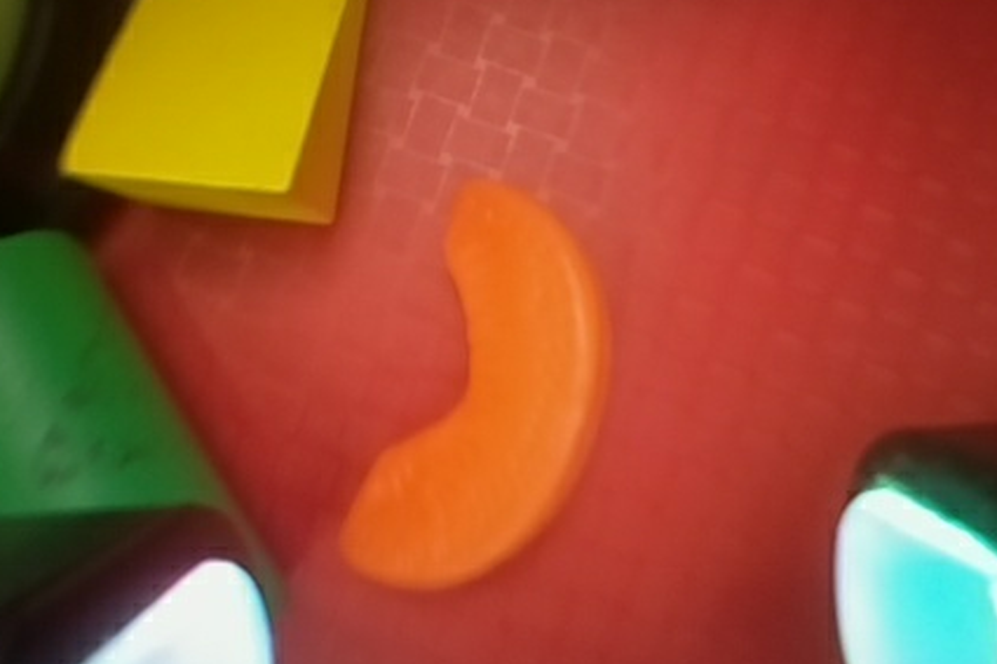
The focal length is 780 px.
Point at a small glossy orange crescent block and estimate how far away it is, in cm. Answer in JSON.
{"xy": [453, 498], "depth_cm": 11.0}
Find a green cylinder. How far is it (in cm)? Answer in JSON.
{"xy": [31, 404], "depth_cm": 9.2}
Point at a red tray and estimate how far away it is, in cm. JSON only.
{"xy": [948, 158], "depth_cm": 13.2}
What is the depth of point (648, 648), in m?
0.12
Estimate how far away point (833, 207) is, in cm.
12.9
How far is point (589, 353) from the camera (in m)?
0.11
